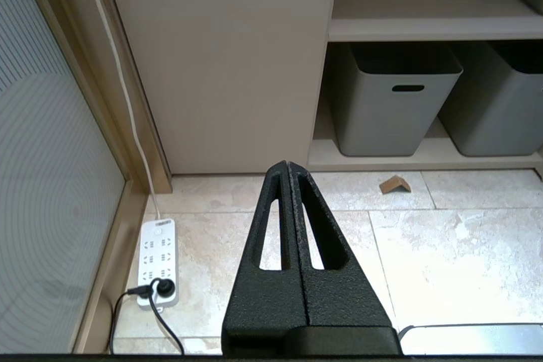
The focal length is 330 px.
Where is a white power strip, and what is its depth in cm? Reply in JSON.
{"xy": [159, 248], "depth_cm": 81.8}
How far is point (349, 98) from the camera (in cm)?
85.4
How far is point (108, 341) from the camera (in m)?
0.705
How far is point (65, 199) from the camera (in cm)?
58.8
